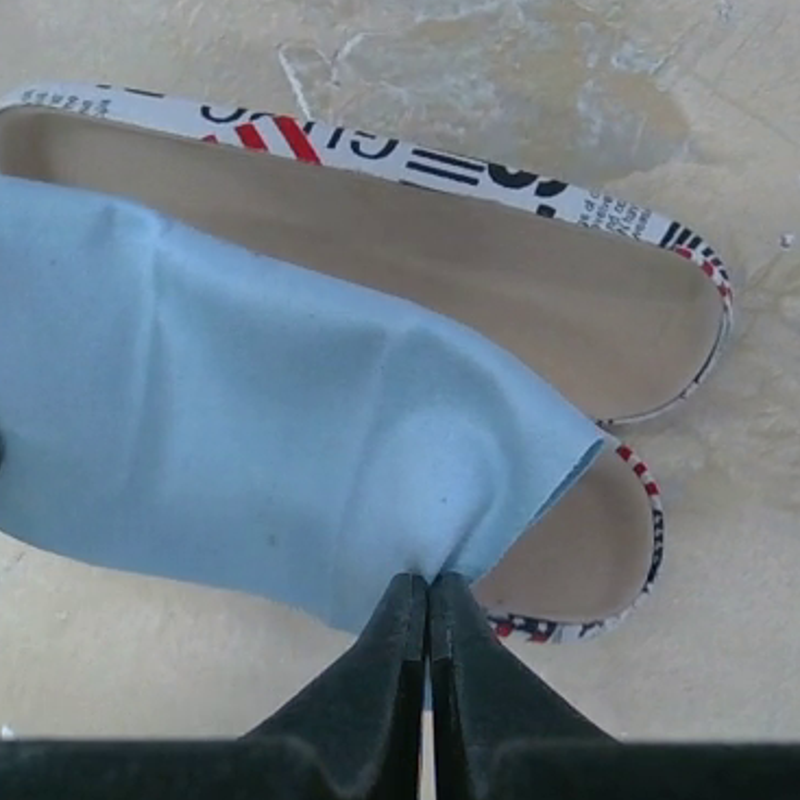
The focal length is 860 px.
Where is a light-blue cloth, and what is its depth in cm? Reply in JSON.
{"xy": [229, 417], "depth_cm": 15.2}
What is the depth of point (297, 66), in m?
0.204
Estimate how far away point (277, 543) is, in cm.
16.1
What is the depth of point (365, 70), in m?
0.203
